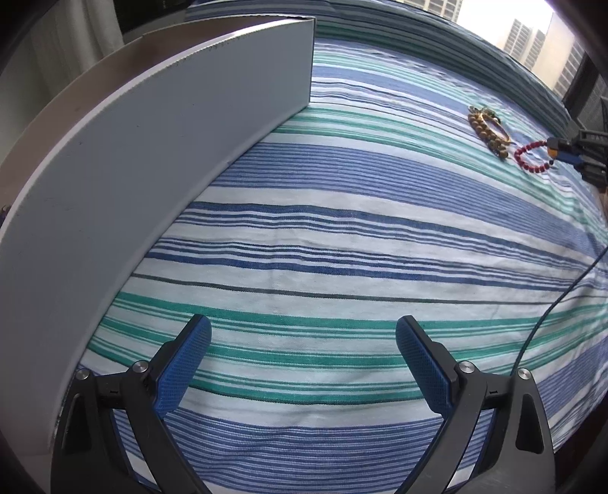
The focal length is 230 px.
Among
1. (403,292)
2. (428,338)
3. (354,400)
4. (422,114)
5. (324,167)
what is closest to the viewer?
(428,338)

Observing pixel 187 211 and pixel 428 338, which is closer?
pixel 428 338

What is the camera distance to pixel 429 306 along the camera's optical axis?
0.129 metres

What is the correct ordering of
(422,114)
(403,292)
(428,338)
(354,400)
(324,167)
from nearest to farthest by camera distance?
1. (428,338)
2. (354,400)
3. (403,292)
4. (324,167)
5. (422,114)

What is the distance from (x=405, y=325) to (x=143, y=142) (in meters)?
0.160

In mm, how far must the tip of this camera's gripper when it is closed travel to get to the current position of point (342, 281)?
30

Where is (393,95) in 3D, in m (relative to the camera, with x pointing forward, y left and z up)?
(0.236, -0.117, 0.199)

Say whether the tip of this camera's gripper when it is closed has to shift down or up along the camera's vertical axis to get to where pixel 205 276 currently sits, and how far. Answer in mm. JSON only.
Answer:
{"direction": "up", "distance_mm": 20}

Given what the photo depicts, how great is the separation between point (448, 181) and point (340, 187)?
108mm

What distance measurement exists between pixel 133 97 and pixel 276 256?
0.394 ft

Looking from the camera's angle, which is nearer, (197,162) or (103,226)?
(103,226)

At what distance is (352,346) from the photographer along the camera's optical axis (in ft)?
0.390

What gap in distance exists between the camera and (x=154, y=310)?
121mm

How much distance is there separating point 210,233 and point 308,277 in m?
0.070

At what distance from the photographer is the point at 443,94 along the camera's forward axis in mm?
265

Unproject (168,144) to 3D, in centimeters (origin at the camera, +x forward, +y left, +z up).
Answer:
(10.8, 7.6, 6.0)

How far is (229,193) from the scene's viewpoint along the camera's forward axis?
158 millimetres

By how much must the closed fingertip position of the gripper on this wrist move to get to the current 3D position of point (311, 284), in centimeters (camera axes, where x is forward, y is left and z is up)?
(0.3, -0.6, 1.6)

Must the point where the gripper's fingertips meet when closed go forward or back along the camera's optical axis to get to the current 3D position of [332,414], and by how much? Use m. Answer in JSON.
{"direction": "back", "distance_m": 0.028}

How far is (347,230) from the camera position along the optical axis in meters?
0.149

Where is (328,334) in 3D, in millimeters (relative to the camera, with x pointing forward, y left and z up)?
(122, -15, -46)

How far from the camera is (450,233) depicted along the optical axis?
0.152 metres

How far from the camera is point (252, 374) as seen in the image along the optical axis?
11.0 centimetres

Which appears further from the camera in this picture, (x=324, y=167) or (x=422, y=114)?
(x=422, y=114)

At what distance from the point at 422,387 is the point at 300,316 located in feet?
0.243

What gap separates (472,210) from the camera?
163mm

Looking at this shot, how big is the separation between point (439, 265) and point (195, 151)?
0.179 m
